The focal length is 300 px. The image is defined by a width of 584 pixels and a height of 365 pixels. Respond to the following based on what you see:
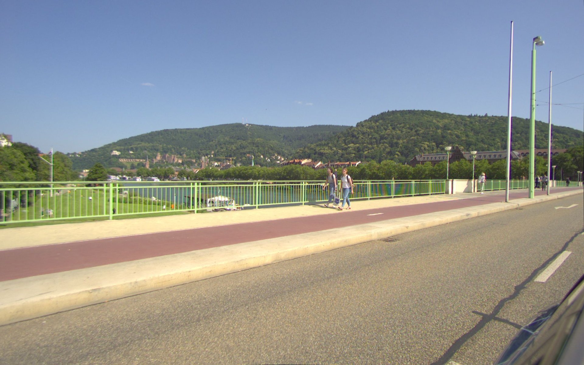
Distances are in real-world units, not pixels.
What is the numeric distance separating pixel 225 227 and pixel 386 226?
4257 mm

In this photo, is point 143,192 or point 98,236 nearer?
point 98,236

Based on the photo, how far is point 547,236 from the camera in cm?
773

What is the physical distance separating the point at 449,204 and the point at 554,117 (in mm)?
18669

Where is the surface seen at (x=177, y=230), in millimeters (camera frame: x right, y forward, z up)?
(-2578, 7024, -1150)

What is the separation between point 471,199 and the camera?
17.6 metres

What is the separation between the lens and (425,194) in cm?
2074

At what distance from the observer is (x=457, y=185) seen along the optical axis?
1015 inches

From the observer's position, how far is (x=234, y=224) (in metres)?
7.98

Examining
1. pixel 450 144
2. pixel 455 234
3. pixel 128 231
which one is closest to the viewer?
pixel 128 231

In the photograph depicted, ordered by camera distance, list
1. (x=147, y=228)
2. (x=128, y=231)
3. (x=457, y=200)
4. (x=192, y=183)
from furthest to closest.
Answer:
(x=457, y=200), (x=192, y=183), (x=147, y=228), (x=128, y=231)

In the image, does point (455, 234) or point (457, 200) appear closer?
point (455, 234)

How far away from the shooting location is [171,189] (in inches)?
372

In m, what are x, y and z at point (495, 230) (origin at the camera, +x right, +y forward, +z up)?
(5.84, 8.53, -1.41)

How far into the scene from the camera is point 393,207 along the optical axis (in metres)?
12.6

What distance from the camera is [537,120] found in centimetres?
2090

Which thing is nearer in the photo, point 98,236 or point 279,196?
point 98,236

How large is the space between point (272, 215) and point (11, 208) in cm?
7134

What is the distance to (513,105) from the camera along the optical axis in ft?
55.8

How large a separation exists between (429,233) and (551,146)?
80.9 ft

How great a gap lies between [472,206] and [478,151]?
51.2 feet

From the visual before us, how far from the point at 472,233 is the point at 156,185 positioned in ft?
29.6

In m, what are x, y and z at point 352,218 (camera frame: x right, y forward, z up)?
(1.99, 9.31, -1.17)
